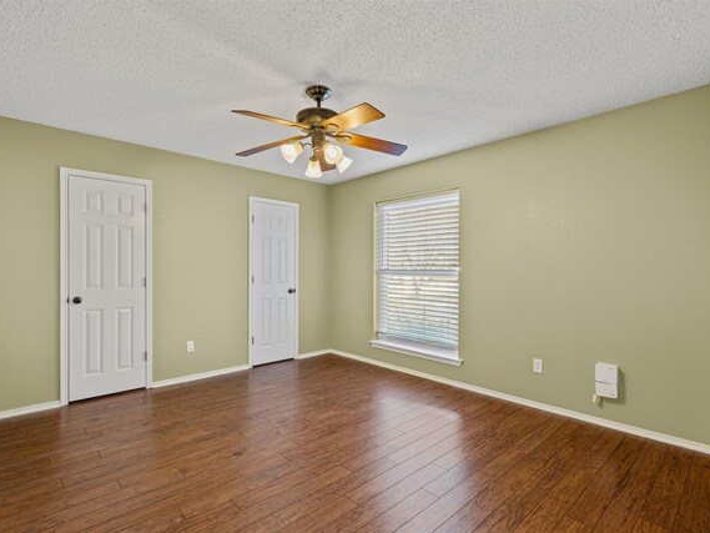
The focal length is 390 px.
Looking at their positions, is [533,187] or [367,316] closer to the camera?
[533,187]

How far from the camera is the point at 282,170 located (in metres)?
4.92

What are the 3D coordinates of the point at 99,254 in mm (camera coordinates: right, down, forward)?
(-2434, -119, 3661)

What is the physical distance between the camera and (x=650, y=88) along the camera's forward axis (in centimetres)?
273

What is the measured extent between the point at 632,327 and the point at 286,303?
3.74 m

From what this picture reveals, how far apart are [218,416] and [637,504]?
114 inches

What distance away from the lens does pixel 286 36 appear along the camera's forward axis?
2.08 meters

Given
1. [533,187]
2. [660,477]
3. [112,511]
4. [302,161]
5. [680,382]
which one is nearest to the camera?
[112,511]

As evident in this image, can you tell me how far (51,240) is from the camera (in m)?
3.42

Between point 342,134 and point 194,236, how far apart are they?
8.13 feet

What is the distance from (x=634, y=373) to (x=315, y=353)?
371 cm

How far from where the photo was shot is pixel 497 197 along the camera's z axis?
3.85 meters

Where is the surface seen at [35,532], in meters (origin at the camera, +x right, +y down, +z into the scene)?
(-1.52, 1.26, 1.82)

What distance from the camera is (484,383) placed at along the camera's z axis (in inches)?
155

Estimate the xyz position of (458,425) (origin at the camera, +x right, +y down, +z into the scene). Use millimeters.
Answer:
(826, 1269, 3158)

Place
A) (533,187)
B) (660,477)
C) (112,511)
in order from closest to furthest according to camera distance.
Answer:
1. (112,511)
2. (660,477)
3. (533,187)

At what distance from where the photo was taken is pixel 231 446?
274 cm

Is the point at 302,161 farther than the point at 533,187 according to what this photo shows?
Yes

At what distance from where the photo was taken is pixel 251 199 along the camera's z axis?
482 centimetres

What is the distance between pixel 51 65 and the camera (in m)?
2.36

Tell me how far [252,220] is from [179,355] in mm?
1783

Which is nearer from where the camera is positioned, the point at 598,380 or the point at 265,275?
the point at 598,380

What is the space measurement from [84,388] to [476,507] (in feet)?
11.5
